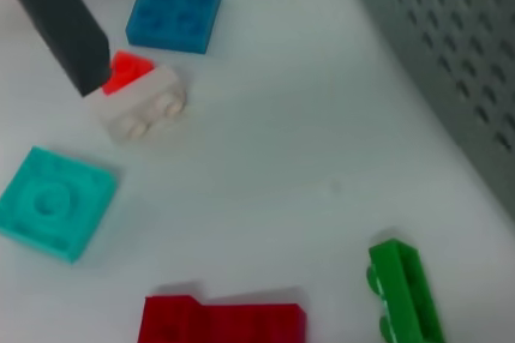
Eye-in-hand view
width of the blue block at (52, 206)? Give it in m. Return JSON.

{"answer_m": 0.033}

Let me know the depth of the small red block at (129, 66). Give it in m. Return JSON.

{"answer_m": 0.272}

